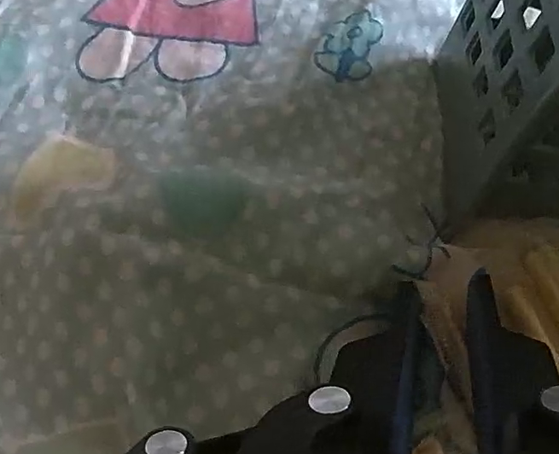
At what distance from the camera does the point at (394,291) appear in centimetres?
11.8
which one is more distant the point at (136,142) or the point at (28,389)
point at (136,142)
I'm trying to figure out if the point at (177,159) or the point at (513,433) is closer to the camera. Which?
point at (513,433)
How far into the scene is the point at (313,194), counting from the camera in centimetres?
12.7
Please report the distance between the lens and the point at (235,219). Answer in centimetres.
12.1
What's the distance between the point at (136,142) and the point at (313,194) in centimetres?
4.6
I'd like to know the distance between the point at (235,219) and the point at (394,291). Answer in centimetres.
4.0
